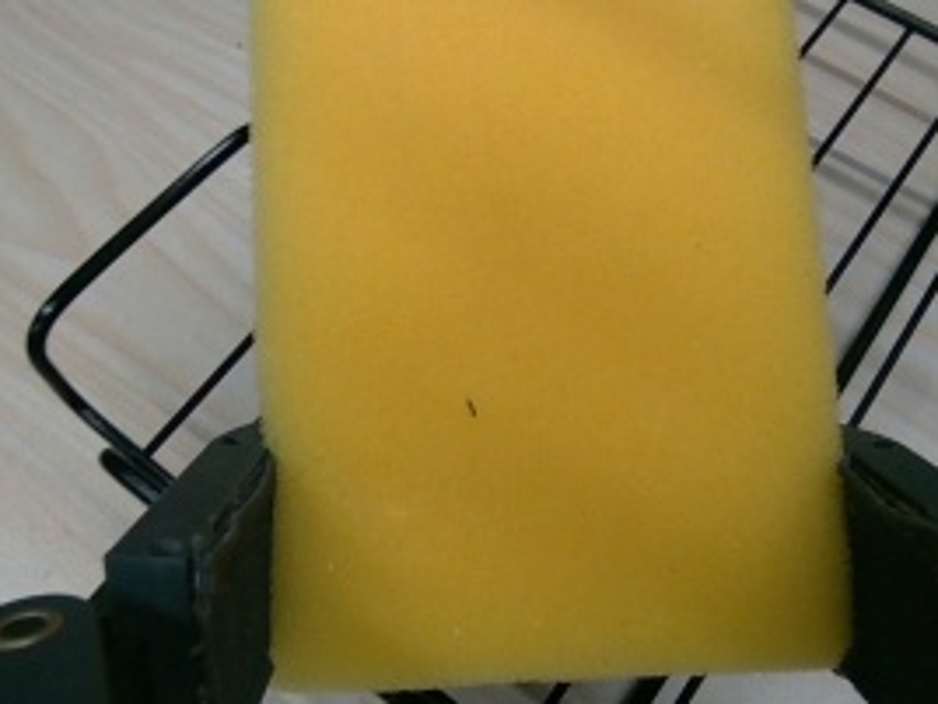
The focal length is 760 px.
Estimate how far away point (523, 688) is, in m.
0.161
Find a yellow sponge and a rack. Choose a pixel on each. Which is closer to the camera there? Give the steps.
Yellow sponge: pixel (544, 327), depth ≈ 8.7 cm
Rack: pixel (925, 197), depth ≈ 20.7 cm
Comparison: 8.7 < 20.7
Closer to the camera: yellow sponge
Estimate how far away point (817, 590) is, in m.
0.086
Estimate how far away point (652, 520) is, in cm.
8.6
